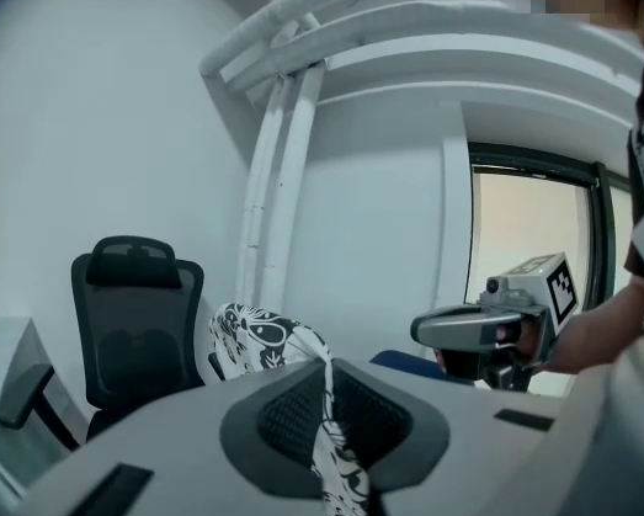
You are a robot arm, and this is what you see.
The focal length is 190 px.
[request] what is distance of the point at column 159, row 221 to the camera
I need it in centimetres. Round it. Digits only.
[reply] 67
[request] In the actual world, the point at column 438, row 248 is how far from the point at column 159, row 221, in centimetres? Round it. Digits only.
[reply] 113
[request] Need depth of the point at column 410, row 230 from the camera. I need it in centimetres. Round it. Digits only.
[reply] 63
[request] Looking at this photo, what's the depth of the point at column 410, row 272, in centimetres? Round it. Digits only.
[reply] 62
[request] Which has the lower depth value, the point at column 232, row 292 or the point at column 313, row 141?
[reply] point at column 313, row 141
[request] Please identify which of the point at column 438, row 248 and the point at column 381, row 276 is nearest the camera.
[reply] point at column 438, row 248
